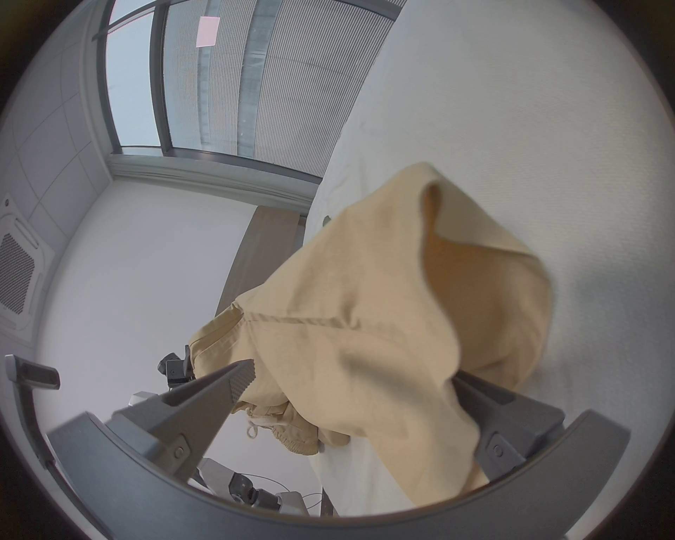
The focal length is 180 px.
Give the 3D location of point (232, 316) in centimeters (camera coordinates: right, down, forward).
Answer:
(-14.0, 6.0, 21.8)

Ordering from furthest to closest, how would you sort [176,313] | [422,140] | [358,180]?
[176,313], [358,180], [422,140]

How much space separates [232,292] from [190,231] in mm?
701

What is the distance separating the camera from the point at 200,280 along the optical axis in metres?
1.093

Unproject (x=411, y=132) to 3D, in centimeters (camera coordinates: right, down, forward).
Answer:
(9.4, -17.5, 18.7)

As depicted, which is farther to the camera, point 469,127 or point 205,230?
point 205,230

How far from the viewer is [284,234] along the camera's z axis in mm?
1418

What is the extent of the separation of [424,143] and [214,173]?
1739 millimetres

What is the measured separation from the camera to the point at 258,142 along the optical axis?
1.272 meters

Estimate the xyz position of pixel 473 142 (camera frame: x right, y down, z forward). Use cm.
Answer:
(10.3, -9.7, 10.0)

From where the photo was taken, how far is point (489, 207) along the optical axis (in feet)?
0.292

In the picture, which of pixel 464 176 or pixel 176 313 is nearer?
pixel 464 176

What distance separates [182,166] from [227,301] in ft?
4.259

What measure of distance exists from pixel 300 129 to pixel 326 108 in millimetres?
264

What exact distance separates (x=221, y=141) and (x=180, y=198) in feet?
2.149

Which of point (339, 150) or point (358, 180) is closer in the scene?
point (358, 180)

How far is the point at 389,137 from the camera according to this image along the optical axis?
9.90 inches

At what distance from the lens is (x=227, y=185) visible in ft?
4.503

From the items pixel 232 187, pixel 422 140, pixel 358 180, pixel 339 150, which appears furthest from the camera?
pixel 232 187

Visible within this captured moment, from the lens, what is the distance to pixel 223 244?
4.170ft

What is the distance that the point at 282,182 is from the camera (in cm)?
137.6

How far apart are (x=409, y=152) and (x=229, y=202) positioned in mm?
1768

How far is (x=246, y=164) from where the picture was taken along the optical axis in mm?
1367
